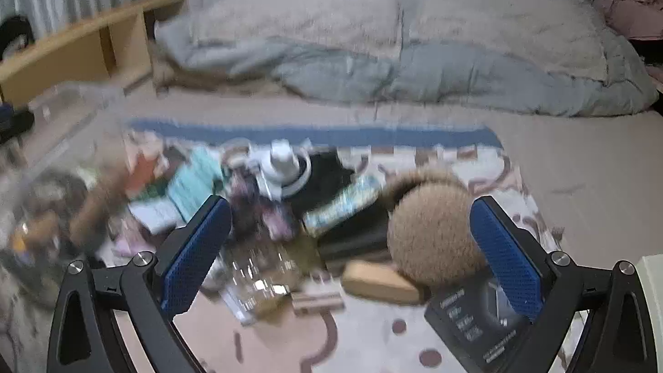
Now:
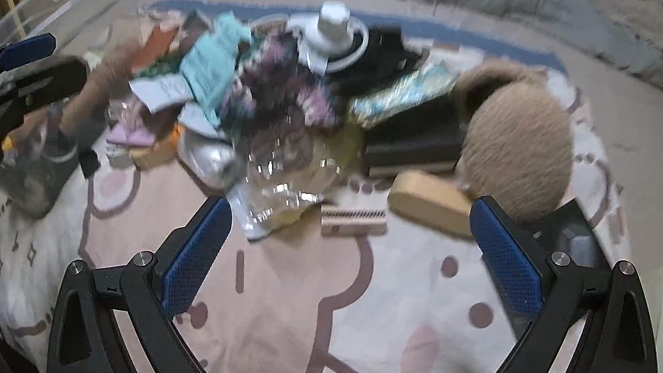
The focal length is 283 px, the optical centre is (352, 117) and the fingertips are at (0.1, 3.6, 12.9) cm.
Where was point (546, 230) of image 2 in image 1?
[469, 288]
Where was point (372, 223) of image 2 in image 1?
[332, 303]
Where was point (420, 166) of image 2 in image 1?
[364, 256]
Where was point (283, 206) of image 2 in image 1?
[263, 297]
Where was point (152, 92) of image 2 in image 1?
[148, 215]
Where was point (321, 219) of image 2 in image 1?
[293, 304]
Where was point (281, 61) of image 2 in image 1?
[247, 194]
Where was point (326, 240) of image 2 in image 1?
[299, 318]
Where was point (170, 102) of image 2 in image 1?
[164, 223]
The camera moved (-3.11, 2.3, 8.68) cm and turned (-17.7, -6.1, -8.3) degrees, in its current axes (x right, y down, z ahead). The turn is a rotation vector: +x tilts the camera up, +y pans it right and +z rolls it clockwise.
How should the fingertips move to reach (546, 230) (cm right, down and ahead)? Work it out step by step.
In image 1: (469, 288)
Lens distortion: too large to triangulate
Depth by eye ≈ 16.9 cm
Right of the camera ≈ 15.2 cm
Down from the camera ≈ 8.8 cm
Offset = (right, down, depth) - fingertips = (15.2, 8.8, 16.9) - (0.1, 3.6, 12.9) = (15.1, 5.2, 4.0) cm
Between the fingers? no
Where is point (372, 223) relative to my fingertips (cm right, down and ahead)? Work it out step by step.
In image 1: (332, 303)
Lens distortion: too large to triangulate
Depth by eye ≈ 21.6 cm
Right of the camera ≈ 1.6 cm
Down from the camera ≈ 8.6 cm
Offset = (right, down, depth) - fingertips = (1.6, 8.6, 21.6) - (0.1, 3.6, 12.9) = (1.5, 5.0, 8.7) cm
Between the fingers? no
